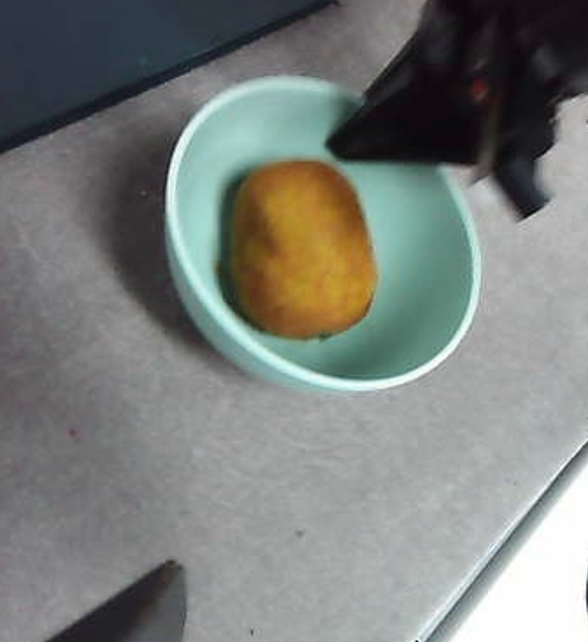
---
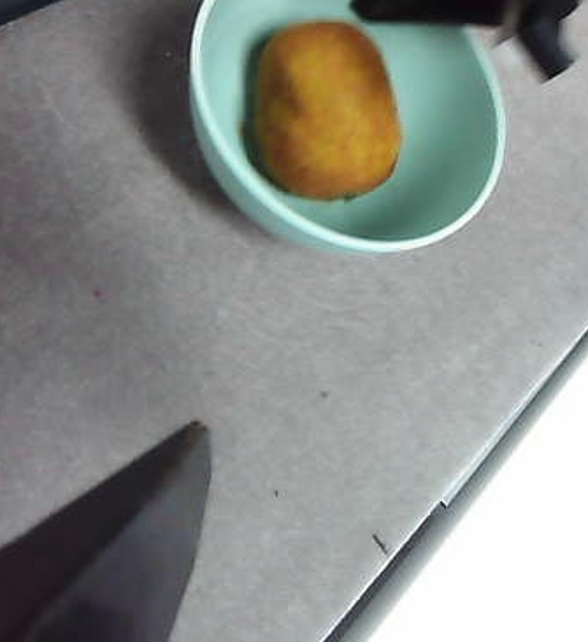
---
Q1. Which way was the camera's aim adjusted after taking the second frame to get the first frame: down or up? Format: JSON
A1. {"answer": "up"}

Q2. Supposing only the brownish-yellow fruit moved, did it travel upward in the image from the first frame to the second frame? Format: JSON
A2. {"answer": "yes"}

